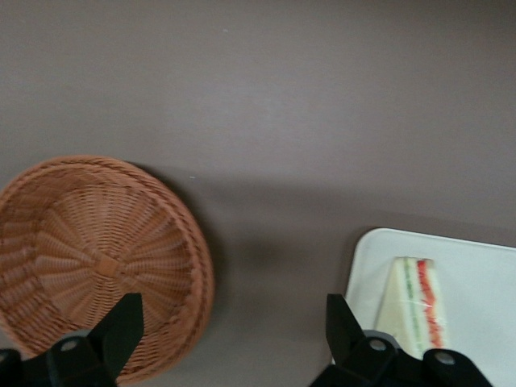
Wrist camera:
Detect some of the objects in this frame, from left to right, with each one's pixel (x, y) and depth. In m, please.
- brown wicker basket: [79, 234]; 0.413 m
- white tray: [477, 280]; 0.402 m

